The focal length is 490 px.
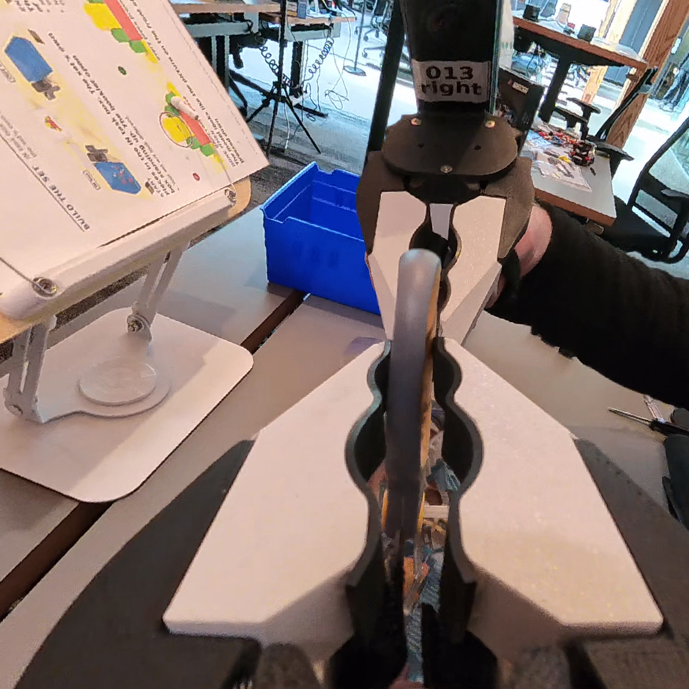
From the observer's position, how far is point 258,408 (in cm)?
50.5

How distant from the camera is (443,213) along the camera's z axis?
0.276 metres

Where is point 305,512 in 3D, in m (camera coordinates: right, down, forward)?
(-0.006, 0.027, 0.078)

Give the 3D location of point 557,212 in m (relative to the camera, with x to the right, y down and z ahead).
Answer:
(0.155, -0.095, 0.346)

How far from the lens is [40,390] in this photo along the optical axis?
1.557 feet

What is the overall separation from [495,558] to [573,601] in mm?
12

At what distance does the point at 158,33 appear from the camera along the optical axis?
482 millimetres

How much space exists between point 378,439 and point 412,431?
0.089ft

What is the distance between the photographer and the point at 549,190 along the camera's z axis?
1659mm

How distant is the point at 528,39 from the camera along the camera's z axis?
251.7cm

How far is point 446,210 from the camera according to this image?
275mm

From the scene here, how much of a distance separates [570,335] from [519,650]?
0.364 meters

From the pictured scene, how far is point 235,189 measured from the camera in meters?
0.498

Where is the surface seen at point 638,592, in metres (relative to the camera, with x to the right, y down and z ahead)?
(0.040, 0.034, 0.058)

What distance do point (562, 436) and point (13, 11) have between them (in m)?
0.451

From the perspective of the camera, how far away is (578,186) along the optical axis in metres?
1.786
